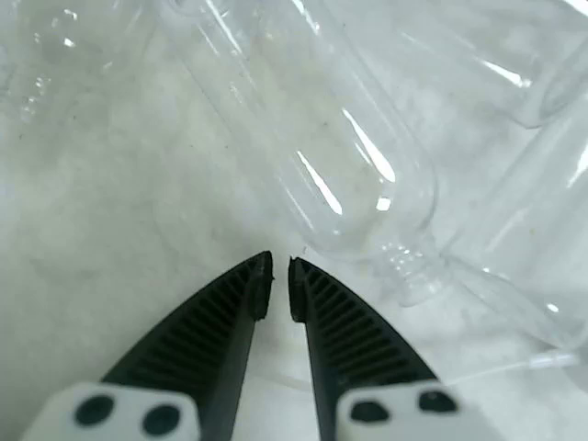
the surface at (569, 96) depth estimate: 14.7 centimeters.
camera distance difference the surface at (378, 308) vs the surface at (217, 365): 5.4 centimeters.
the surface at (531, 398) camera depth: 13.8 centimeters.
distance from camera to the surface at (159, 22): 14.9 centimeters.
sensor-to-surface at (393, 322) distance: 14.1 centimeters.
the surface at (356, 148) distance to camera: 14.5 centimeters.
